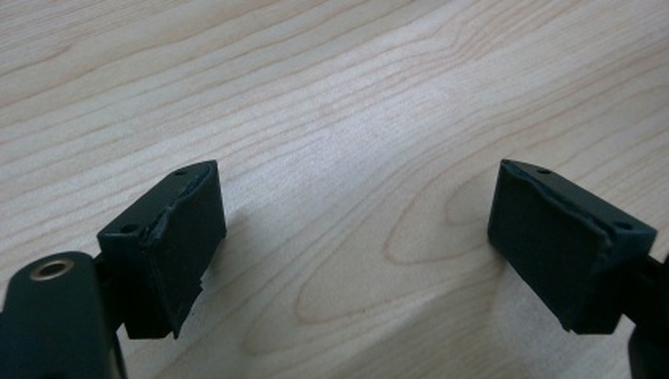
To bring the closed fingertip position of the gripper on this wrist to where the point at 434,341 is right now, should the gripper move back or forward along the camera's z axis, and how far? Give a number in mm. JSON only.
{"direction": "back", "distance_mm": 18}

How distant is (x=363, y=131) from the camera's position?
4.58 inches

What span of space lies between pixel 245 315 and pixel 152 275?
0.122ft

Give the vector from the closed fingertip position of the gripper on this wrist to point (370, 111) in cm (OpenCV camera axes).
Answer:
(0.8, -2.3, 1.2)

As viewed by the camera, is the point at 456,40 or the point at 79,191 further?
the point at 456,40

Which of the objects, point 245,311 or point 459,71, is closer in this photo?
point 245,311

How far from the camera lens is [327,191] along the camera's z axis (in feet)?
0.352

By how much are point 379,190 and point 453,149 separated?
3.0 centimetres

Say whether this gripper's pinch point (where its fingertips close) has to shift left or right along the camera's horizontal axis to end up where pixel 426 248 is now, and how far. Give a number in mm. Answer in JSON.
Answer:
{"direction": "right", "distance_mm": 22}

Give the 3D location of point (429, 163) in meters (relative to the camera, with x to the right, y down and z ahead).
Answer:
(0.031, -0.009, 0.112)

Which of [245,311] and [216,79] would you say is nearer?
[245,311]

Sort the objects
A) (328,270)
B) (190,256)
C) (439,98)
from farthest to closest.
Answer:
1. (439,98)
2. (328,270)
3. (190,256)

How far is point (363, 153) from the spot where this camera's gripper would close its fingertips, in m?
0.010

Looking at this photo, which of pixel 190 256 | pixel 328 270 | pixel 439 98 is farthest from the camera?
pixel 439 98

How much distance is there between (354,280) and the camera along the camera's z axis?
0.315ft

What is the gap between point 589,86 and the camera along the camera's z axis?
0.126 metres

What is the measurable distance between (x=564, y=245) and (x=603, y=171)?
0.064 m

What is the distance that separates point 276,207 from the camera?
0.344 feet

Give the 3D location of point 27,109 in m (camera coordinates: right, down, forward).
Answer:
(-0.107, -0.028, 0.118)

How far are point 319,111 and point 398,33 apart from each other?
4.9cm

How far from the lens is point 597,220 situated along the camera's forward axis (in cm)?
6.1

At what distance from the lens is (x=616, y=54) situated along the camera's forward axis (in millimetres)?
133

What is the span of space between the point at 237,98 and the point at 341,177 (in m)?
0.048

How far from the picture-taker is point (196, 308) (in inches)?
3.65

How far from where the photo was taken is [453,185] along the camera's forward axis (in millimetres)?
108

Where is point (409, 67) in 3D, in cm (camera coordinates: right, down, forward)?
(2.8, -4.6, 12.8)
